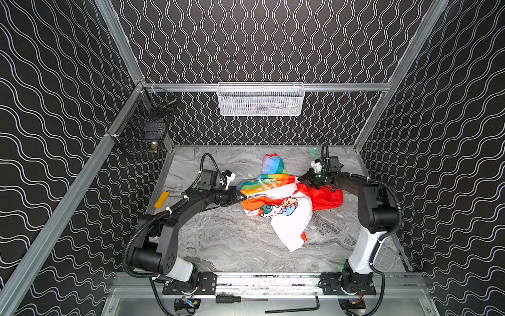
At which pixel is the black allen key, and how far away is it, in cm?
(317, 297), 72.4 cm
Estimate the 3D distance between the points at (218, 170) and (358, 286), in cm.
66.8
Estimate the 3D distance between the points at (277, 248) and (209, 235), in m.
0.31
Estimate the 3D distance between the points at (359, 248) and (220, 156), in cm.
83.5
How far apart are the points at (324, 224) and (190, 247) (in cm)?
61.3
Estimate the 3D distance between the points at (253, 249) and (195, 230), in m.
0.28
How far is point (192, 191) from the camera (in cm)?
67.8
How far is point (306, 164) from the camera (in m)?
1.13
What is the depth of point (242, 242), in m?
0.86
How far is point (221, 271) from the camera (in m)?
0.79
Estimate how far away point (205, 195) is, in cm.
66.1
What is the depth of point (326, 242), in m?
0.86
